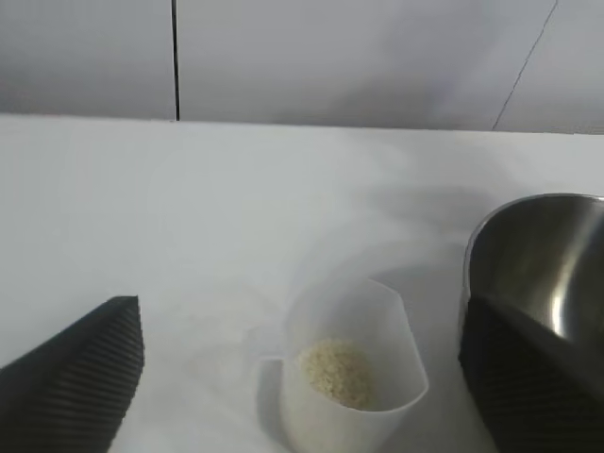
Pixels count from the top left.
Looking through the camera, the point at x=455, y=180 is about 18.2 inches away.
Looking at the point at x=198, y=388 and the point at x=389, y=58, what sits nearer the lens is the point at x=198, y=388.
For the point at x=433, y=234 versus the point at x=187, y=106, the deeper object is the point at x=187, y=106.
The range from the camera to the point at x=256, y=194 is 16.7 inches.
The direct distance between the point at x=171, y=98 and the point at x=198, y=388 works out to 13.0 inches.
